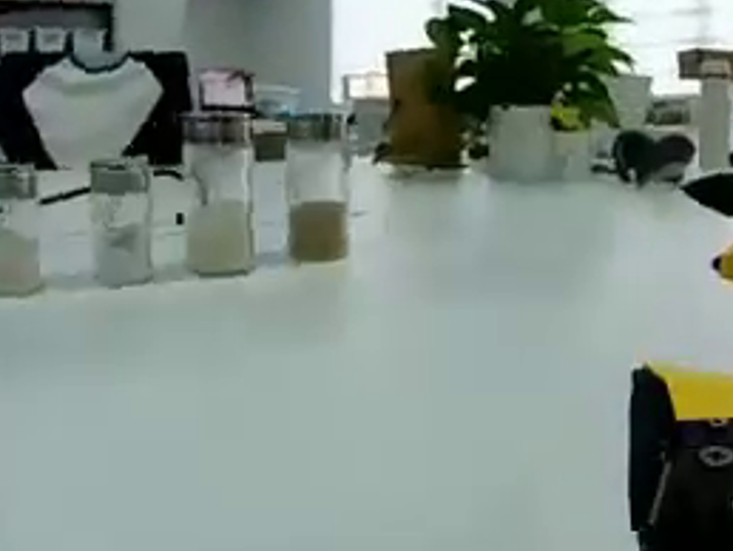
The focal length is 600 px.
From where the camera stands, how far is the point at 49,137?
1105mm

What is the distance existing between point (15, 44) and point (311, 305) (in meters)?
4.847

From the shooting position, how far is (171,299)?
38.3cm

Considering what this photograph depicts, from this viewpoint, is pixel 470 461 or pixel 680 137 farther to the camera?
pixel 680 137

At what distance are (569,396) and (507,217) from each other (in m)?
0.436

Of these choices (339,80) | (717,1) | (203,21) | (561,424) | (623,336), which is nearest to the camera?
(561,424)

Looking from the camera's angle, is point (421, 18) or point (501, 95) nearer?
point (501, 95)

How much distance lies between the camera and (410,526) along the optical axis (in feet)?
0.597

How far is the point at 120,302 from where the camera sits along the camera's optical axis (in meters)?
0.370

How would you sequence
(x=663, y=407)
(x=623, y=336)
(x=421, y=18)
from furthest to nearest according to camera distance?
1. (x=421, y=18)
2. (x=623, y=336)
3. (x=663, y=407)

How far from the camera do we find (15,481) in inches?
6.97

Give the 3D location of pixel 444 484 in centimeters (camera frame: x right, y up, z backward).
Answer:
(2.8, -7.6, -20.5)

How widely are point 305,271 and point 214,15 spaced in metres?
5.334

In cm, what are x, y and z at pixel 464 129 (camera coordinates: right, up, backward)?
(19.9, 28.6, -116.1)

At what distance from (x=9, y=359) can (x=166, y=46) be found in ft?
17.106

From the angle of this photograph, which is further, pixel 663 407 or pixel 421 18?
pixel 421 18

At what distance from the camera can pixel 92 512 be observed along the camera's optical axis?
172 millimetres

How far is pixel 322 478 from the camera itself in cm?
20.7

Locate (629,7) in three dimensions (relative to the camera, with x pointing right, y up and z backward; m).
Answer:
(1.227, 1.131, -2.325)

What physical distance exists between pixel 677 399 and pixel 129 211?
1.206 ft

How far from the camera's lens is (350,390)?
0.910 ft

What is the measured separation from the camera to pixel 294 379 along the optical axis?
28.5 centimetres

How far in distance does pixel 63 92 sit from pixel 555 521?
4.172 feet
